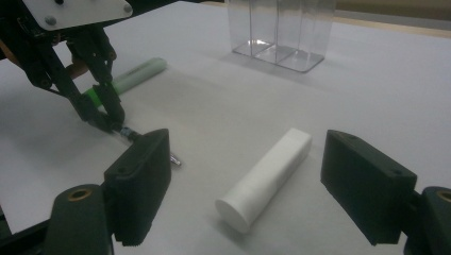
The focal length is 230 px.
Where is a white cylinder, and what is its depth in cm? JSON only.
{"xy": [266, 176], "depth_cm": 15.4}
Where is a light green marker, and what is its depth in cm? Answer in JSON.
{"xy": [132, 78], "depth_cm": 30.1}
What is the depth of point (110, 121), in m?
0.239
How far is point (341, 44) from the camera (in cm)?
34.5
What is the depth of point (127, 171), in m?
0.067
